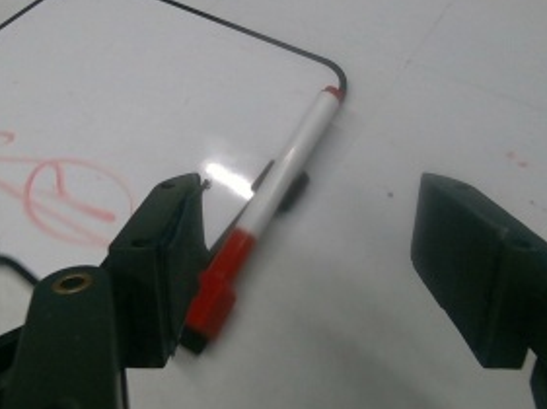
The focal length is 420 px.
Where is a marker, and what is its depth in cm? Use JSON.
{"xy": [211, 304], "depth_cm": 14.1}
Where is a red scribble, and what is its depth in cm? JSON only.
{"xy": [63, 215], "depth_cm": 17.6}
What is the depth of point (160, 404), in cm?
13.9
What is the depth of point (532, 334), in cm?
7.5
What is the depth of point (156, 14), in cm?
24.5
